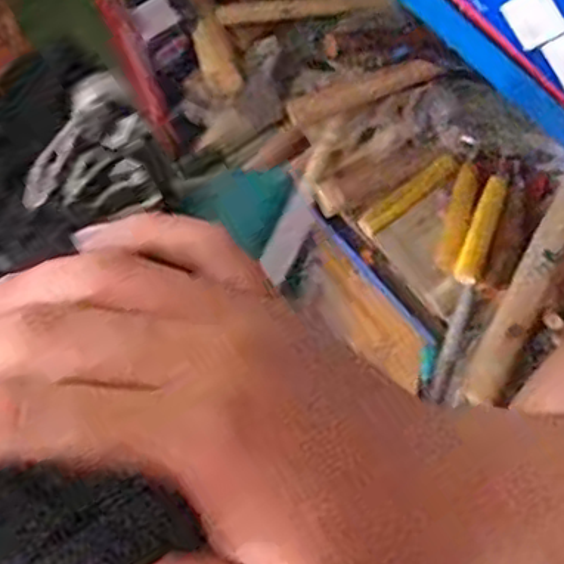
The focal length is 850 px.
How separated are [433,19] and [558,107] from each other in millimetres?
108

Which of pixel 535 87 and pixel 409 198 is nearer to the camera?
pixel 535 87

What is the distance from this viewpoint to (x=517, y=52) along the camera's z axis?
482 millimetres

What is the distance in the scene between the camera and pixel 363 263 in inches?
42.19

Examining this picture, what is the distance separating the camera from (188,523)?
0.204m

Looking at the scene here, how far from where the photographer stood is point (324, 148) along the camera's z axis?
3.414 feet

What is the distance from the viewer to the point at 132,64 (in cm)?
106.7

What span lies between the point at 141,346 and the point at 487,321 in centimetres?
74.5

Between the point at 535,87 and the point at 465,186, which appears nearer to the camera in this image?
the point at 535,87

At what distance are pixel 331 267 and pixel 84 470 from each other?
1025 mm

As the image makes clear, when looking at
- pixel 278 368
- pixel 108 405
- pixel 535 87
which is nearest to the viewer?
pixel 108 405

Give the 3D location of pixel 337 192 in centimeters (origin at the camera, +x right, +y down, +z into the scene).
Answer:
(6.9, -10.8, 102.2)

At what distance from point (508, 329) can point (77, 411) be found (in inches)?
29.64

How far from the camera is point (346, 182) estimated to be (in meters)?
1.026

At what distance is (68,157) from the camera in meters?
0.311

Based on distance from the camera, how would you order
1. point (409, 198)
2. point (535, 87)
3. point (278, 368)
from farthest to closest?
1. point (409, 198)
2. point (535, 87)
3. point (278, 368)

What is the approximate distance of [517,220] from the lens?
0.988 metres

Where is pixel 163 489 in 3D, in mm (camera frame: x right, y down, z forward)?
(-26, 47, 202)

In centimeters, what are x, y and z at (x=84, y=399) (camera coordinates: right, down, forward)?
(-4.3, 2.6, 20.4)

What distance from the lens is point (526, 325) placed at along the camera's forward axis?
0.893 m

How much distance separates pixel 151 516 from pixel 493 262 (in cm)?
83.4

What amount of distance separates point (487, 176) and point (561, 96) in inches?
21.06
